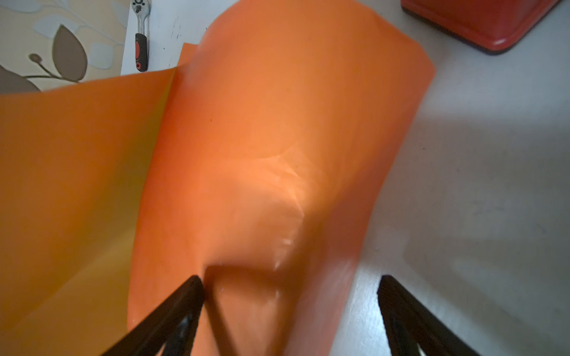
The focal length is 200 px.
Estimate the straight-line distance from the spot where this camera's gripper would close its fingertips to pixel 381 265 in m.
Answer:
0.059

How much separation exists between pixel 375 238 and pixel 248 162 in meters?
0.091

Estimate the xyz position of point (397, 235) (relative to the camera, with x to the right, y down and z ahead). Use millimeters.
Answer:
(61, 34, 114)

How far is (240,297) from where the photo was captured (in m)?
0.088

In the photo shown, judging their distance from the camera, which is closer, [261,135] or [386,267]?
[261,135]

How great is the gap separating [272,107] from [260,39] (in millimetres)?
28

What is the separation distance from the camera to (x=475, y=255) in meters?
0.094

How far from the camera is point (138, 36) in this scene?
1.234 feet

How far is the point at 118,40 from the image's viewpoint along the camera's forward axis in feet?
1.781

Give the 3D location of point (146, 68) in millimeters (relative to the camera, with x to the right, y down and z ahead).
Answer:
(-279, -188, 381)

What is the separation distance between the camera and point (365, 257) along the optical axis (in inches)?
4.87

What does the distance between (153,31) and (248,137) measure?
1.516 ft

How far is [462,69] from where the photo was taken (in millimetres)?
101

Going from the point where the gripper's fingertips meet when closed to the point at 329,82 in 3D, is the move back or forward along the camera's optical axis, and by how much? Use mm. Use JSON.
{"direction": "back", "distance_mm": 28}

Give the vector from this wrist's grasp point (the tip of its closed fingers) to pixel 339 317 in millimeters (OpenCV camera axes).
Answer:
(32, 37, 34)

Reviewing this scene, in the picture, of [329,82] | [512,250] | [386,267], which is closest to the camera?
[329,82]

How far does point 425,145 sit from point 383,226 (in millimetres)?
49

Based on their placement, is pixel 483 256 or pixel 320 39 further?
pixel 483 256

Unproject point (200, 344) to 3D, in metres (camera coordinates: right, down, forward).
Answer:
(-0.044, 0.078, 0.096)

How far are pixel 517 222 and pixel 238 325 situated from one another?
130 millimetres

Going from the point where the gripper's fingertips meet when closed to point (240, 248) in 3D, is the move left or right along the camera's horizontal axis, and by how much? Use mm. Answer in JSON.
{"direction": "left", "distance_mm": 21}

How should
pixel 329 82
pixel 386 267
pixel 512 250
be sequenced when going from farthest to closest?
pixel 386 267, pixel 512 250, pixel 329 82

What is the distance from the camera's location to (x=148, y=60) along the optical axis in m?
0.383

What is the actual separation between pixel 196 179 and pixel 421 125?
0.404ft

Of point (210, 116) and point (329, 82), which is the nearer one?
point (329, 82)

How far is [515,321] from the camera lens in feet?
0.281

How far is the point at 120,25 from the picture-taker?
0.539m
